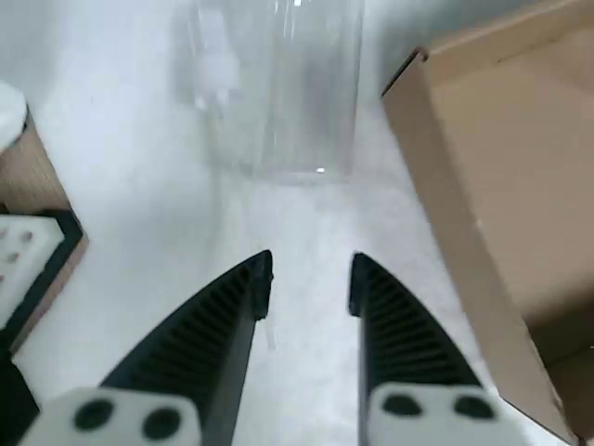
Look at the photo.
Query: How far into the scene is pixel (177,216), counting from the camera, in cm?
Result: 19.7
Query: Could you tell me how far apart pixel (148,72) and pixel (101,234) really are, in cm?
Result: 7.9
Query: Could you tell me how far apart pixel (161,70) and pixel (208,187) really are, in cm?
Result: 5.9
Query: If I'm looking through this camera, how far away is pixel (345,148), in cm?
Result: 20.6
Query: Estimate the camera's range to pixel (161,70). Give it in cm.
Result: 19.8
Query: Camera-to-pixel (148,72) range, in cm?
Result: 19.8
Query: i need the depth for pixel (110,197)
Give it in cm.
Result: 19.4
